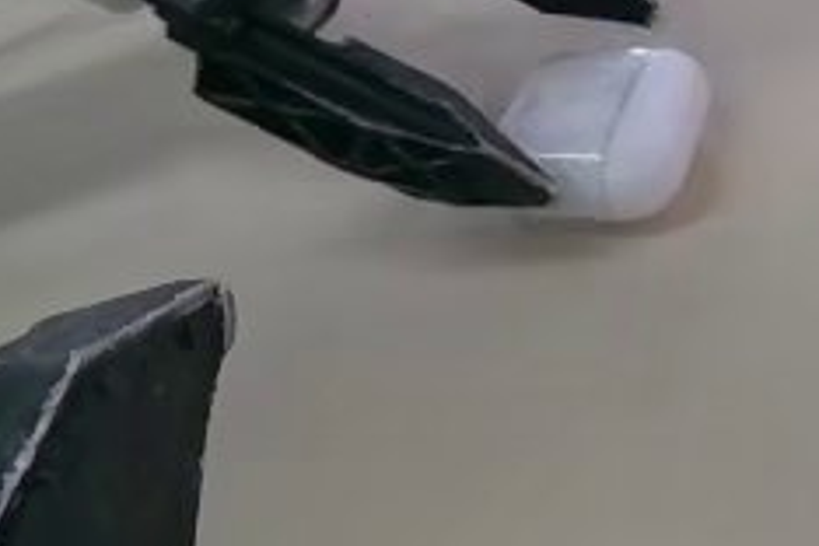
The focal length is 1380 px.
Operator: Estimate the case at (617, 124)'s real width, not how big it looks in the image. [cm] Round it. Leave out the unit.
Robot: 4
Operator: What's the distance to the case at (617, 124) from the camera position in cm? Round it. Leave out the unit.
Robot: 29
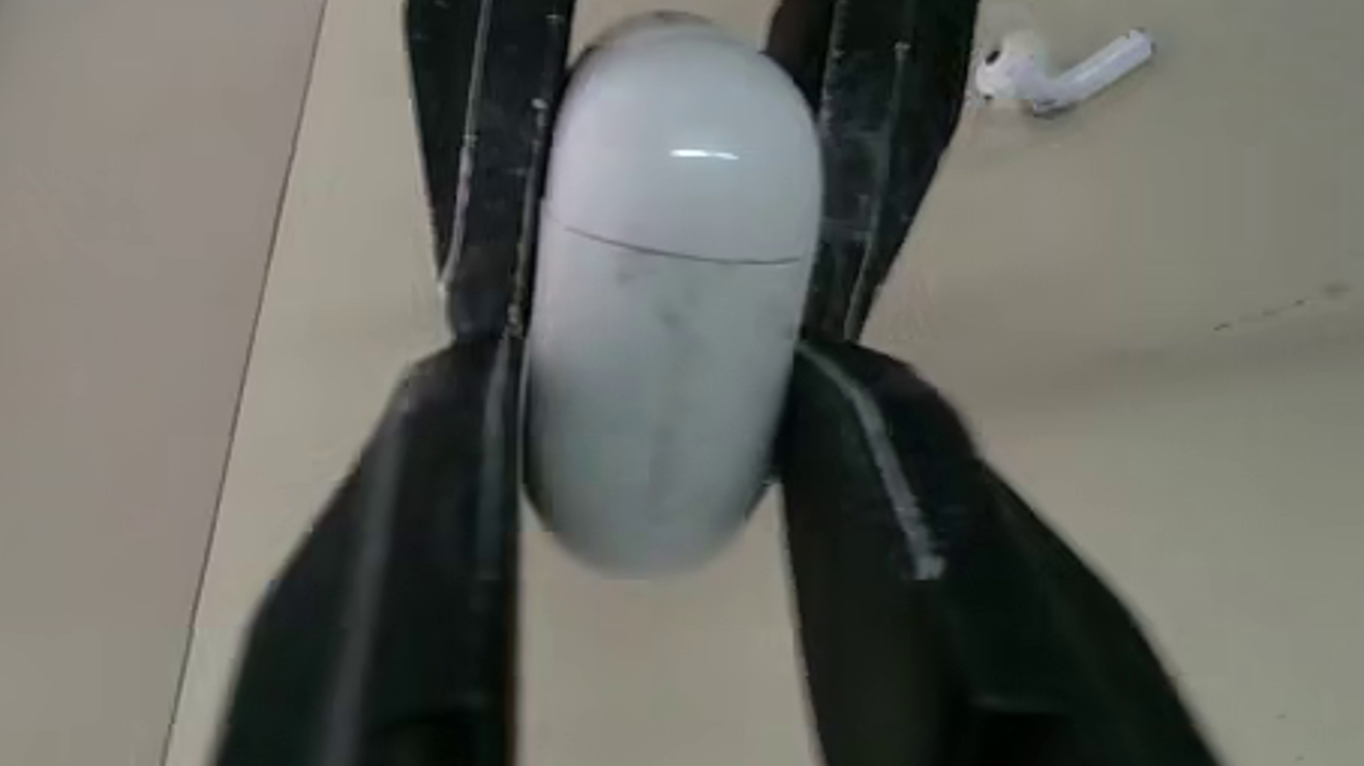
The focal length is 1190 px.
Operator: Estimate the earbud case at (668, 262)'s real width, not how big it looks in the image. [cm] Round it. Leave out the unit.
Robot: 2
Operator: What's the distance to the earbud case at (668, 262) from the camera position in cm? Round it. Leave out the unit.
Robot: 8
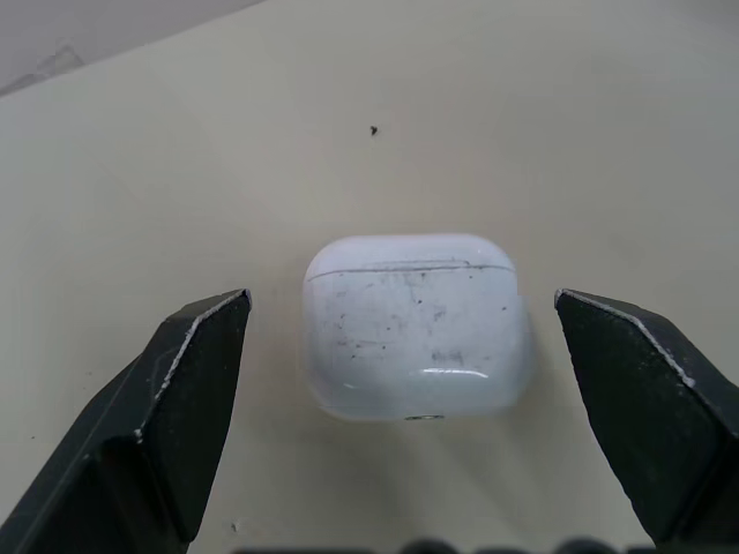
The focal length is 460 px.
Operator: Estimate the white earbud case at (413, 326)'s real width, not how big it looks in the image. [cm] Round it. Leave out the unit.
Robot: 5
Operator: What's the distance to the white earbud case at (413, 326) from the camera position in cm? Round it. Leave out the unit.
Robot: 10
